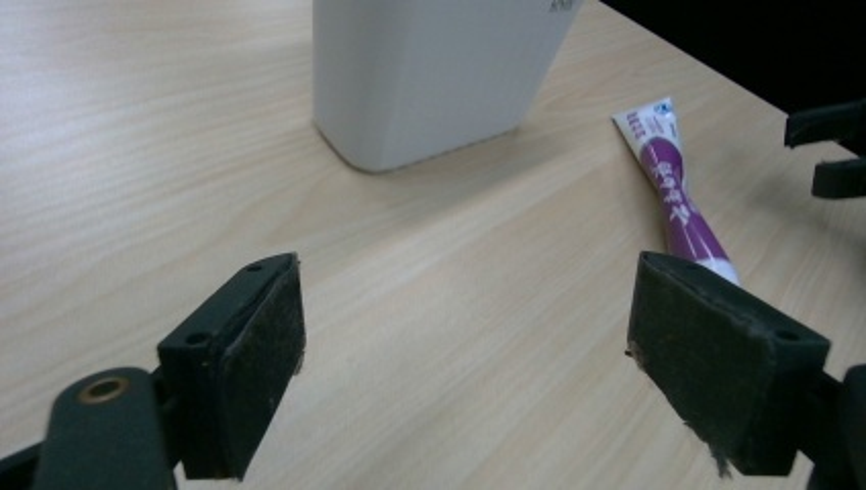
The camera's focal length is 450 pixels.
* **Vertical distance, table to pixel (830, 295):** 0.0 cm.
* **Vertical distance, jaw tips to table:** 8.5 cm.
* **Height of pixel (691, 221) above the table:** 2.9 cm.
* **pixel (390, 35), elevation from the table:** 8.3 cm.
